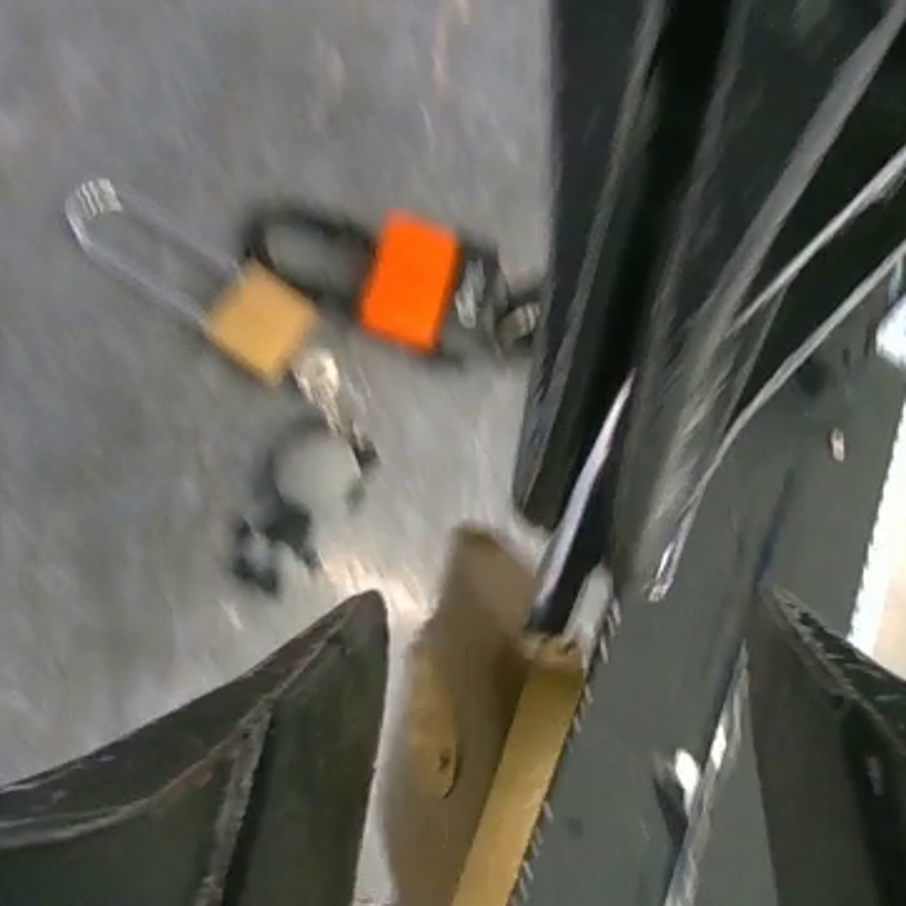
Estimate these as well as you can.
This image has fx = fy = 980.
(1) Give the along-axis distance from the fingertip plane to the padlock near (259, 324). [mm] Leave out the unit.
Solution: 163
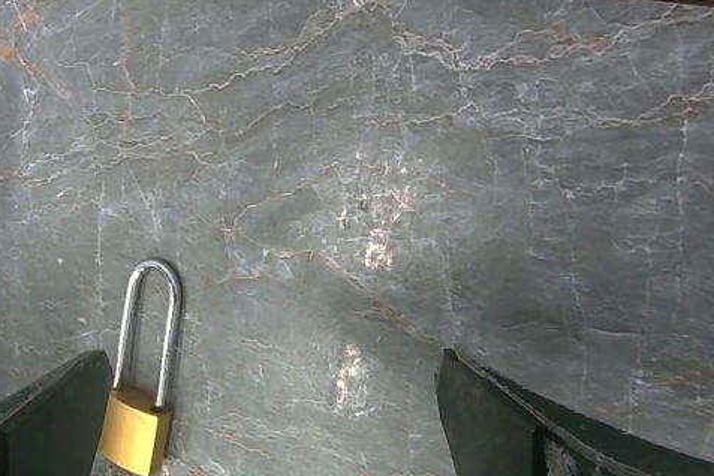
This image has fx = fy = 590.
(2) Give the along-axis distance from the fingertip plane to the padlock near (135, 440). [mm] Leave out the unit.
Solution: 17
